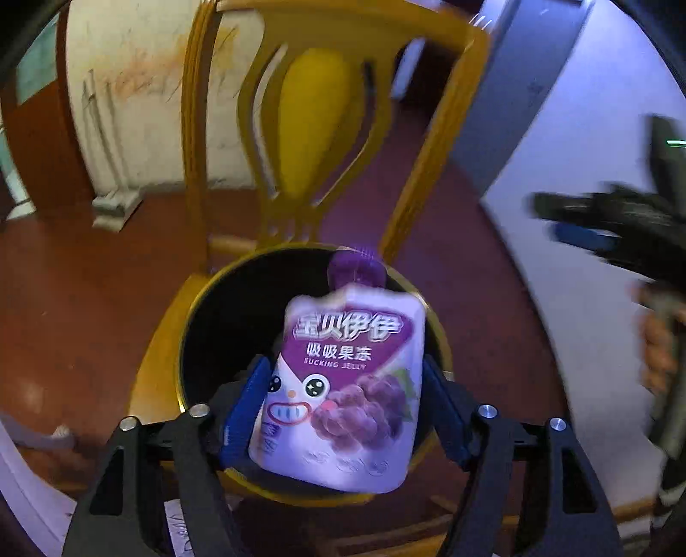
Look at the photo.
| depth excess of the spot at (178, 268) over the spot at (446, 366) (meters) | 0.723 |
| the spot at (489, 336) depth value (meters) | 1.111 |
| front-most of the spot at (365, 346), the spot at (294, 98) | spot at (365, 346) |
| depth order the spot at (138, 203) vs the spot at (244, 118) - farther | spot at (138, 203) |
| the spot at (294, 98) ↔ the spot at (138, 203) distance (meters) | 1.313 |
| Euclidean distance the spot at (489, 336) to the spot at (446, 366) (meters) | 1.080 |
